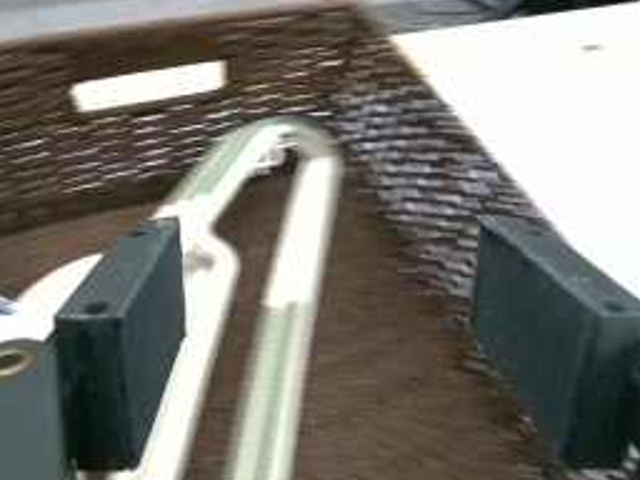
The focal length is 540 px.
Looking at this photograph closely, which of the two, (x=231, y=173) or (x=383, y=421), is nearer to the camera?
(x=383, y=421)

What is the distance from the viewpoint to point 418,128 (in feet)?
0.94

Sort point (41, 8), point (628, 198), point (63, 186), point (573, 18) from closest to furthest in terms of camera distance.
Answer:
point (63, 186) → point (628, 198) → point (573, 18) → point (41, 8)

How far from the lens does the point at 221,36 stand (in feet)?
0.96

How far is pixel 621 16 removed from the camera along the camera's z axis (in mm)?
632

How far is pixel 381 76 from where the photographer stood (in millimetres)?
304

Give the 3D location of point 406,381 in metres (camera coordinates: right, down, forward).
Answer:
(0.046, 0.076, 0.297)

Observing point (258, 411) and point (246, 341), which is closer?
point (258, 411)

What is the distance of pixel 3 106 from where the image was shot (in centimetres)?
27.0

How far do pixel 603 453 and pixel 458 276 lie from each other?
0.705 feet

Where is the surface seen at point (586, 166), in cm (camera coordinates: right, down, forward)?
(20.8, -5.8, 43.5)

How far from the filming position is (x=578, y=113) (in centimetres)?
47.5

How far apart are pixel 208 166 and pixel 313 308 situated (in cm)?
10.8

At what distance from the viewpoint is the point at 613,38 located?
1.963 ft

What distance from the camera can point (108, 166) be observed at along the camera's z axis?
326 mm

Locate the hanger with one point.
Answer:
(288, 293)

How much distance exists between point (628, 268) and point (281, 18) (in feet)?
0.92

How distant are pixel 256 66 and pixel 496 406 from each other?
0.23 meters
